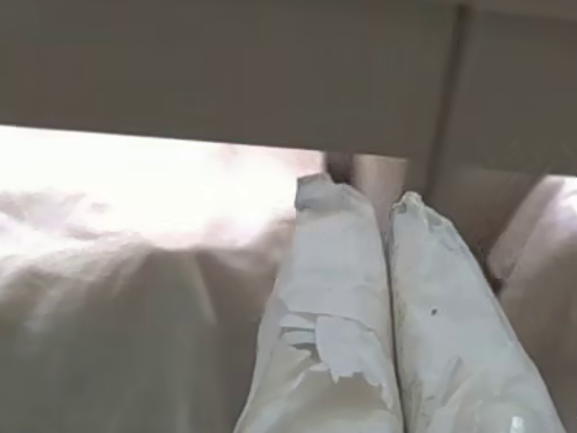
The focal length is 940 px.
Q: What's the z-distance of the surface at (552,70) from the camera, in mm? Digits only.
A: 486
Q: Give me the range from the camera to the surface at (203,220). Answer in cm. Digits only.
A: 75.6
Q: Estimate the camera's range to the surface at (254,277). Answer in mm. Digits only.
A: 730
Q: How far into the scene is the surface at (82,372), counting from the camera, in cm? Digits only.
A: 73.0
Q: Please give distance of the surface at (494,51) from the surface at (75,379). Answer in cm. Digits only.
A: 42.2
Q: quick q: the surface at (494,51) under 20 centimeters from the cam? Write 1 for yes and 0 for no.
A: 0
